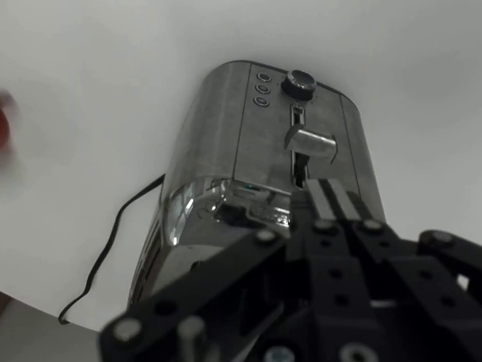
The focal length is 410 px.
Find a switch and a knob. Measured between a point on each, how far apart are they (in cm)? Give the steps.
Switch: pixel (313, 144), depth ~ 25.3 cm
Knob: pixel (299, 85), depth ~ 31.1 cm
Difference across the image ~ 4.8 cm
Depth difference = 31.1 - 25.3 = 5.8 cm
Distance = sqrt(difference across the image**2 + depth difference**2) = sqrt(4.8**2 + 5.8**2) = 7.5 cm
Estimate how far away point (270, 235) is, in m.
0.12
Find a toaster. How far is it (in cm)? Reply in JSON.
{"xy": [257, 156], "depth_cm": 24.7}
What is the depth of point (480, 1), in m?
0.32
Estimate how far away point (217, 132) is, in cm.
26.4
